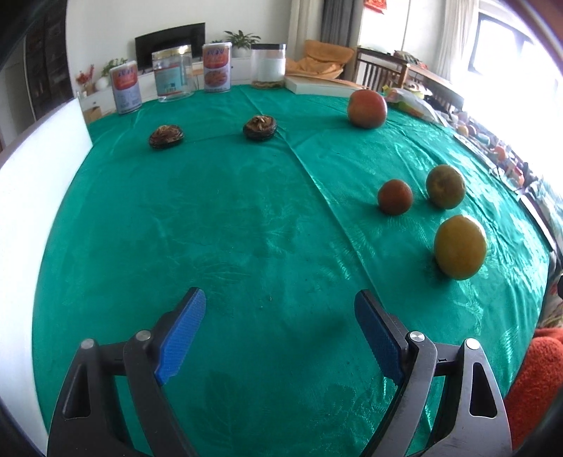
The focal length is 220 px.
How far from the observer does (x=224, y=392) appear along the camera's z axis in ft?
0.28

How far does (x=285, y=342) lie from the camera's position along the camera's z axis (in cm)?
10.6

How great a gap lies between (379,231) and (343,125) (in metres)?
0.21

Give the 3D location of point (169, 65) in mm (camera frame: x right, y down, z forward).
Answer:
(-227, -348, 308)

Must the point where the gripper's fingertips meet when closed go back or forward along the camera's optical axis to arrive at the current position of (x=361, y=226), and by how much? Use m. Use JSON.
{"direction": "forward", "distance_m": 0.032}

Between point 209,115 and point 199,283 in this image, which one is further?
point 209,115

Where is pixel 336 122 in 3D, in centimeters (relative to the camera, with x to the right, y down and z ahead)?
(9.2, -17.4, 30.4)

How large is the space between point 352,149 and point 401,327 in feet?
0.74

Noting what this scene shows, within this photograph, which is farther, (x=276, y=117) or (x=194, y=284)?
(x=276, y=117)

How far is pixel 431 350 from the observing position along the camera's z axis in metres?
0.06

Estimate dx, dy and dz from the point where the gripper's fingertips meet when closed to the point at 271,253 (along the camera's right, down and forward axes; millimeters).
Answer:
(-4, -21, 11)

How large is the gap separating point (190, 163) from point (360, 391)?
0.784 ft

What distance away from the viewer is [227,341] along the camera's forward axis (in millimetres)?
104

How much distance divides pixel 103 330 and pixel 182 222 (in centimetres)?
10.0

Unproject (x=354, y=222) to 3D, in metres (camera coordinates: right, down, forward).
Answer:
(0.060, -0.008, 0.165)

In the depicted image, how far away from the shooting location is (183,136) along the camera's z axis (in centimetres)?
23.1

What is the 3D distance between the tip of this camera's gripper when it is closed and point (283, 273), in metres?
0.01

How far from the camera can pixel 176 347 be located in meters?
0.07

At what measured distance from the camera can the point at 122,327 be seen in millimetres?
98

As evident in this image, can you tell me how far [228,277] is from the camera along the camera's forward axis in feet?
0.42

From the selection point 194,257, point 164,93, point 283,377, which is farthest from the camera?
point 164,93

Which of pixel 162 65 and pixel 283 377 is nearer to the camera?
pixel 283 377

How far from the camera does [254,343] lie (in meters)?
0.10

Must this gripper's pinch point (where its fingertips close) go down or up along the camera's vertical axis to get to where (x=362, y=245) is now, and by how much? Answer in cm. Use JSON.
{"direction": "up", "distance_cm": 2.5}

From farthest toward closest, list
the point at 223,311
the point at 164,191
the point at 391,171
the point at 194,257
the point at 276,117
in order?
1. the point at 276,117
2. the point at 391,171
3. the point at 164,191
4. the point at 194,257
5. the point at 223,311

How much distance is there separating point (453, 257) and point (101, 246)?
0.27m

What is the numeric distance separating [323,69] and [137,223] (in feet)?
6.47
